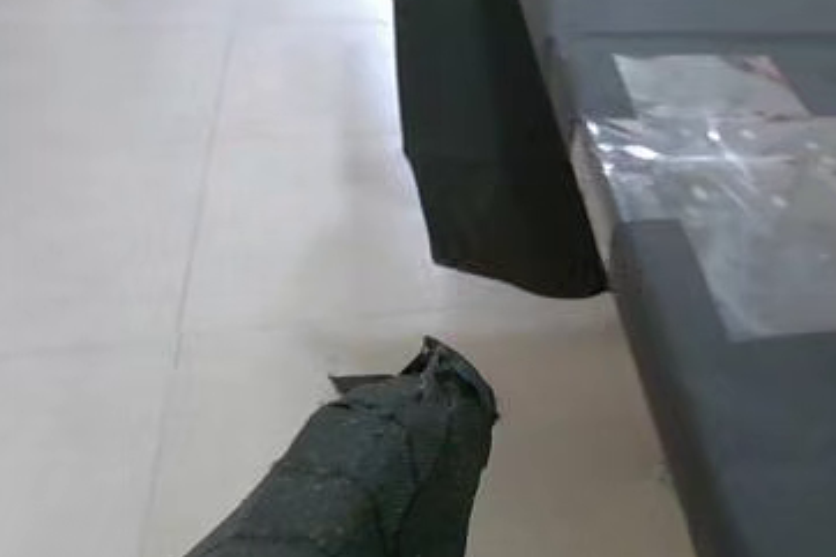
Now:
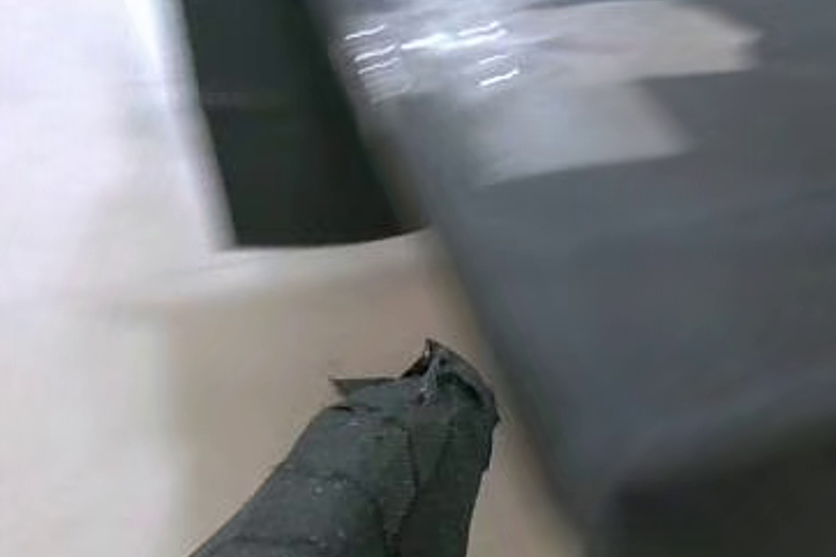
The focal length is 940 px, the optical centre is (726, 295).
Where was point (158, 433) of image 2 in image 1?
hidden
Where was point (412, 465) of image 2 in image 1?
on the gripper
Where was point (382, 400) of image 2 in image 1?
on the gripper
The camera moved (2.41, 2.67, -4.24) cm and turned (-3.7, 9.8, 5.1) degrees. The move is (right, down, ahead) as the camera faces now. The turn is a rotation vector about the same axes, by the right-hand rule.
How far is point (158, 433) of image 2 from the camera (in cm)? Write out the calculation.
Match in image 1: hidden, so can't triangulate
Depth by eye ≈ 92.8 cm
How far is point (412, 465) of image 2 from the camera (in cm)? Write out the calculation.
Match in image 1: it moves with the camera, so can't triangulate
Depth by eye ≈ 8.1 cm
